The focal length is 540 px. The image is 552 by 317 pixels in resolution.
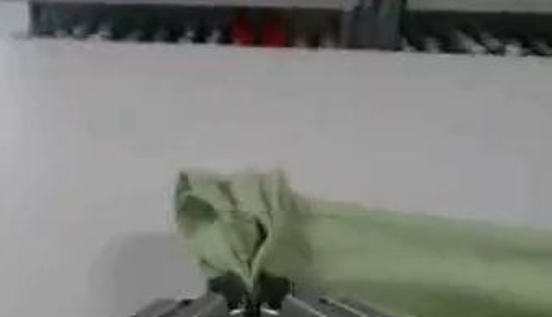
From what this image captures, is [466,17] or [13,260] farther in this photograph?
[466,17]

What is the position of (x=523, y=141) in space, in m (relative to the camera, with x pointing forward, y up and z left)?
(0.424, 0.013, -0.183)

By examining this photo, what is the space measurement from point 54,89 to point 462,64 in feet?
1.342

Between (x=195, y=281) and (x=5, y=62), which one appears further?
(x=5, y=62)

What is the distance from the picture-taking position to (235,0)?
1.247 meters

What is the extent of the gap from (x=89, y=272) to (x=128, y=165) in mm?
109

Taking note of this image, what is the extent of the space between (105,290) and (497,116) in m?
0.352

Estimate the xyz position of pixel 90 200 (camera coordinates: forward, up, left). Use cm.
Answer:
(31.1, -2.5, 11.1)

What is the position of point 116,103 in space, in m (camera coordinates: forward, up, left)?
(0.443, 0.046, 0.135)

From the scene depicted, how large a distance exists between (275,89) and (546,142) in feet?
0.712

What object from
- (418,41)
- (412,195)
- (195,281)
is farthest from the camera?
(418,41)

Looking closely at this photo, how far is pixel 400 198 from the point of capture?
0.337 metres

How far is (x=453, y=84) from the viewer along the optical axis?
52.6cm

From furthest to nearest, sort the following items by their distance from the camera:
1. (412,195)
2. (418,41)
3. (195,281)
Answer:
(418,41), (412,195), (195,281)

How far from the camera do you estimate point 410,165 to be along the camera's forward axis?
0.378 metres

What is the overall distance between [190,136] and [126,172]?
0.218 feet

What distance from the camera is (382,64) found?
0.566 meters

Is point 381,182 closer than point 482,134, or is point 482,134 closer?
point 381,182

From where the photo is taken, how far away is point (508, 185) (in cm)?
36.1

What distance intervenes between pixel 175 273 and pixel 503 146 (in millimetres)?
272

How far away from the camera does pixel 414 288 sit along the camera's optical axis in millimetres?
247

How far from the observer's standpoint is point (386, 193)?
13.44 inches

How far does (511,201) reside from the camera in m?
0.342
